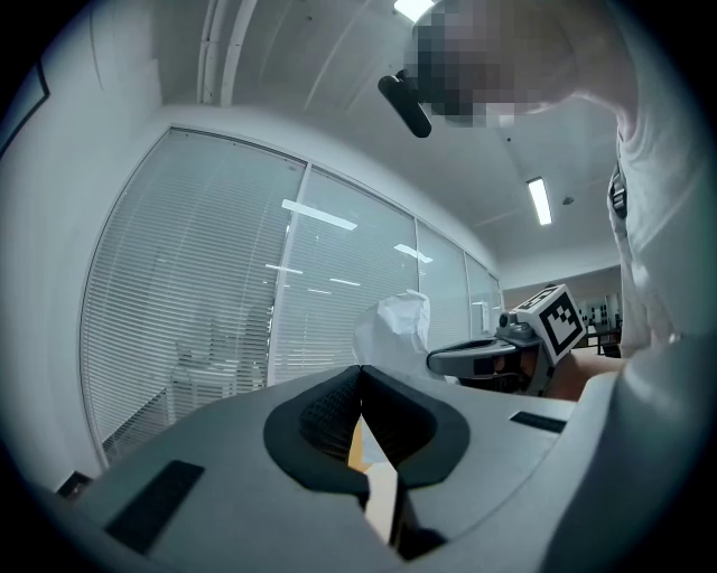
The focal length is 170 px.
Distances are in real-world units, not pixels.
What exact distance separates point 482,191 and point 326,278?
3.214 metres

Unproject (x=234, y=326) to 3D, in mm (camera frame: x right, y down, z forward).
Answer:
(-574, 194, 667)

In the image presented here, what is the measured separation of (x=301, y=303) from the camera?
887mm

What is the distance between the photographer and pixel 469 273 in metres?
2.282

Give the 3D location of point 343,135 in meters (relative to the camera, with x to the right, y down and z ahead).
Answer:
(-0.157, -1.477, 1.358)

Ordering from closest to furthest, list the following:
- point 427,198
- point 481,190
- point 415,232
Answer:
point 415,232, point 427,198, point 481,190

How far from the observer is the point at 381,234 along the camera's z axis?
1345mm

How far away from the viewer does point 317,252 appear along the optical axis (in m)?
0.998

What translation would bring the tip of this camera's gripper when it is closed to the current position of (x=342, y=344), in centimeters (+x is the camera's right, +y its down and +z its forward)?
(-11.0, 30.8, 87.2)

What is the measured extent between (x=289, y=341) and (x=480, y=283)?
293.3 centimetres

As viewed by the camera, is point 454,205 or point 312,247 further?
point 454,205

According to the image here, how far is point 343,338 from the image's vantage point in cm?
99.5

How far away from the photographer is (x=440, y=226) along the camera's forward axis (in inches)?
79.16

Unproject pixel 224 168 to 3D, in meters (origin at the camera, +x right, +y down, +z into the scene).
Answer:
(-0.793, -0.685, 0.722)

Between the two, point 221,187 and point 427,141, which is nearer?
point 221,187

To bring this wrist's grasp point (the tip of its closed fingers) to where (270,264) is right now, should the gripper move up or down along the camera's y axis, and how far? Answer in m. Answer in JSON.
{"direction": "up", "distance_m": 0.156}

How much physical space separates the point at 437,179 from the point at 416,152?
1.904 feet

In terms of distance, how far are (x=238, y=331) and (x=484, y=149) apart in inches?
133.45

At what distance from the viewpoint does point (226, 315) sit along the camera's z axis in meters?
0.657

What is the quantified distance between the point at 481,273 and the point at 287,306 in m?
3.076

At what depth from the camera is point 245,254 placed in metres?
0.756

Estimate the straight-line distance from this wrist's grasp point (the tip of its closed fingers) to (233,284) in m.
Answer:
0.848

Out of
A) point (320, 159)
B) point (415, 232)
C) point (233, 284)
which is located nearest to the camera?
point (233, 284)

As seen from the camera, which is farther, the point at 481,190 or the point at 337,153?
the point at 481,190

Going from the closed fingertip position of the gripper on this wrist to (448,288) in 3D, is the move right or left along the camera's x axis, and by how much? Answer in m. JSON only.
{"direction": "right", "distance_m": 1.035}

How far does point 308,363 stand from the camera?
2.768ft

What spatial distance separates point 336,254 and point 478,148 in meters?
2.651
